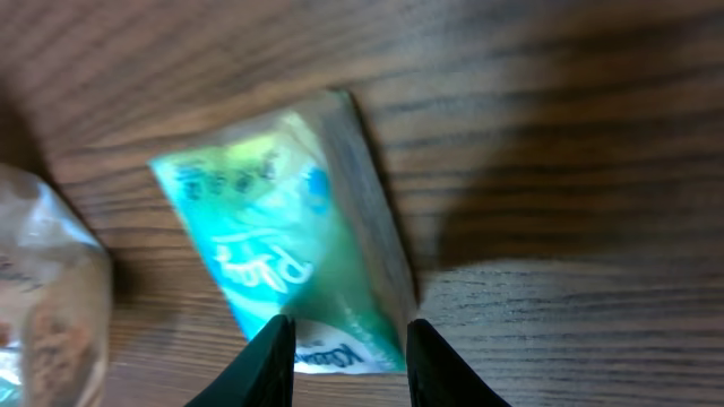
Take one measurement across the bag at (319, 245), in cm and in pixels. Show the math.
Real size ≈ 5.0 cm
Edge pixels: (217, 282), (391, 221)
Size in pixels = √((391 - 217)² + (282 - 221)²) = 184 px
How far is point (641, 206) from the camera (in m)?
0.082
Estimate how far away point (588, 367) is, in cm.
10.4
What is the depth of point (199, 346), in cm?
17.0
